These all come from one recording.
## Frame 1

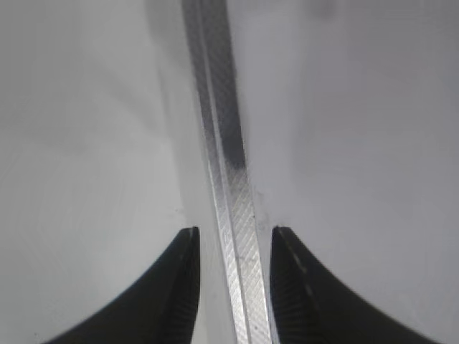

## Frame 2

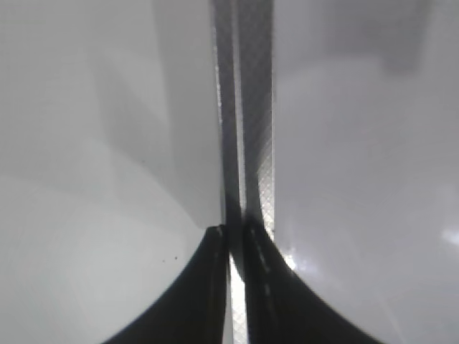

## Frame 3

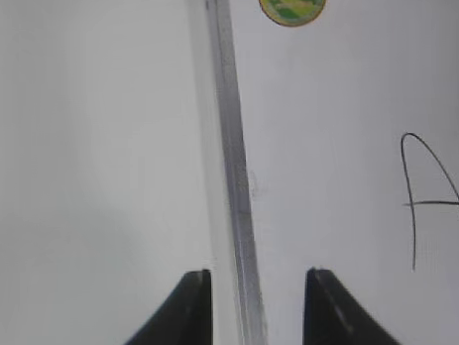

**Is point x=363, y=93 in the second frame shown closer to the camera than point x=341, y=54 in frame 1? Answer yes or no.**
Yes.

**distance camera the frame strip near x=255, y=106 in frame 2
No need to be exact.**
Approximately 4 in.

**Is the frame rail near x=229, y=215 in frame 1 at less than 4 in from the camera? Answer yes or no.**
No.

